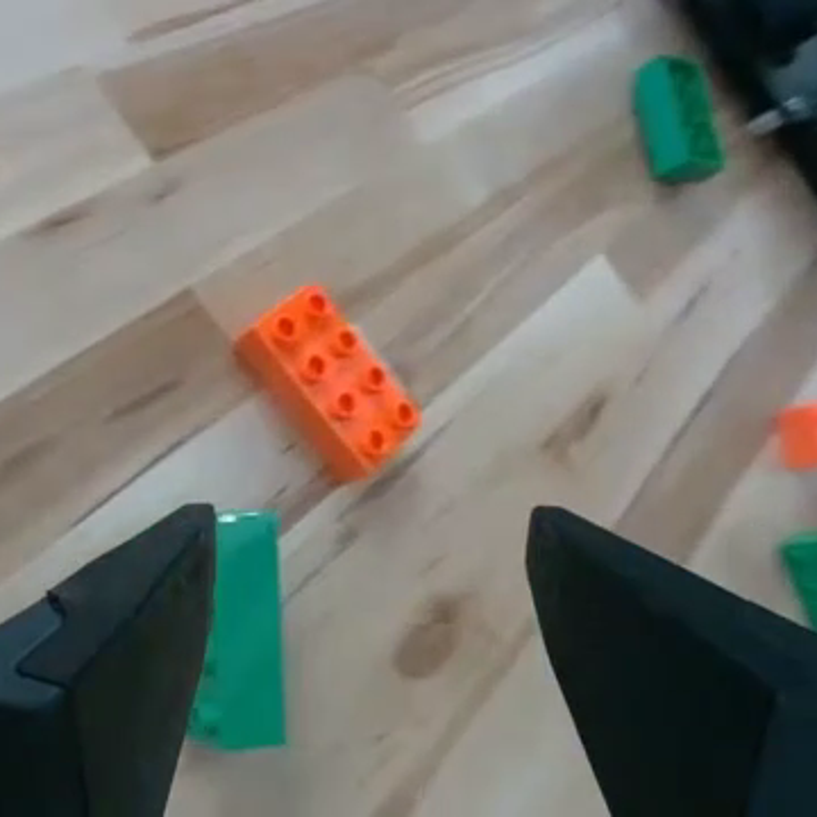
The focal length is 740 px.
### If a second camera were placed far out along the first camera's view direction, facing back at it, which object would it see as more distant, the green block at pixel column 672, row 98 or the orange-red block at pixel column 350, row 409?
the orange-red block

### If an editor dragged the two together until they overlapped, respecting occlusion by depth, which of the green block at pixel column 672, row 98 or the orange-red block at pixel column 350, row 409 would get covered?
the green block

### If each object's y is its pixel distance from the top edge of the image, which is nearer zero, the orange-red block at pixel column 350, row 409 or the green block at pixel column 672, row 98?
the green block

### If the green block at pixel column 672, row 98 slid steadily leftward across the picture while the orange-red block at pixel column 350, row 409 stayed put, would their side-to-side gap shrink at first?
yes

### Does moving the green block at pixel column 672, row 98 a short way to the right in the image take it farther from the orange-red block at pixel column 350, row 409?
yes

